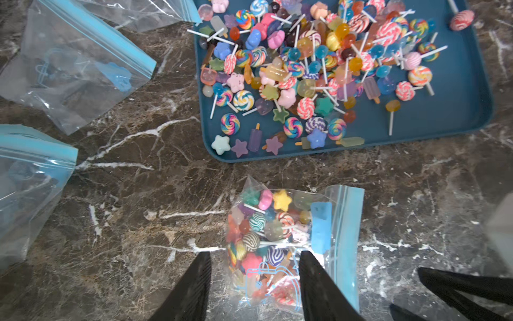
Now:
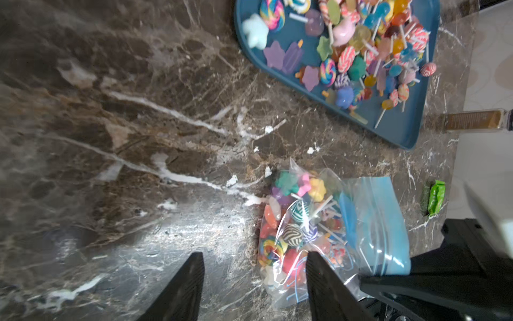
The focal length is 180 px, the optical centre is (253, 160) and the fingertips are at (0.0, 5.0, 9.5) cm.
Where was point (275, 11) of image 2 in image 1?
[230, 123]
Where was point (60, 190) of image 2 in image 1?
[155, 270]
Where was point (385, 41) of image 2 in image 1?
[343, 67]
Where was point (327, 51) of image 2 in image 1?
[283, 115]
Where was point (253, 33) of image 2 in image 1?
[217, 147]
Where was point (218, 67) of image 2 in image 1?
[208, 175]
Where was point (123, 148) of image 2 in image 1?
[174, 242]
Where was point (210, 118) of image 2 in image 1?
[212, 206]
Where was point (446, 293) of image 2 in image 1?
out of view
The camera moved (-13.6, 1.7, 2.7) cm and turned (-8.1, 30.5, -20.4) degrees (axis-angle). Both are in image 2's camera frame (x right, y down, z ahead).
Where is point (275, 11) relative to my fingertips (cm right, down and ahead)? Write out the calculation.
Match in image 1: (230, 123)
Lens distortion: small
Corrected for the turn = (230, 123) rotated by (8.1, -30.5, 20.4) degrees = (138, 56)
Disparity in x = 138 - 275 = -137 px
Pixels from centre = 138 - 253 = -115 px
Depth = (focal length · move right - pixels from centre · move ahead) / disparity = (180 · (-13.6) - (-115) · 2.7) / (-137) = (-2448 - (-310.5)) / (-137) = -2137.5 / (-137) = 15.6 cm
Right of the camera ≈ 1.8 cm
Down from the camera ≈ -12.1 cm
From the fingertips = (right, down, depth) - fingertips = (1.8, -12.1, 15.6) - (0.0, 5.0, 9.5) = (1.8, -17.1, 6.1) cm
Between the fingers? no
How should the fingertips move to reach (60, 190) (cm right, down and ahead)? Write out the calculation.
Match in image 1: (155, 270)
Lens distortion: small
Corrected for the turn = (155, 270) rotated by (8.1, -30.5, 20.4) degrees = (-89, 216)
Disparity in x = -89 - 60 = -149 px
Pixels from centre = -89 - 253 = -342 px
Depth = (focal length · move right - pixels from centre · move ahead) / disparity = (180 · (-13.6) - (-342) · 2.7) / (-149) = (-2448 - (-923.4)) / (-149) = -1524.6 / (-149) = 10.2 cm
Right of the camera = (x - centre x) · depth / focal length = (60 - 253) · 10.2 / 180 = -10.9 cm
Down from the camera = (y - centre y) · depth / focal length = (190 - 160) · 10.2 / 180 = 1.7 cm
From the fingertips = (right, down, depth) - fingertips = (-10.9, 1.7, 10.2) - (0.0, 5.0, 9.5) = (-10.9, -3.3, 0.7) cm
Between the fingers? no
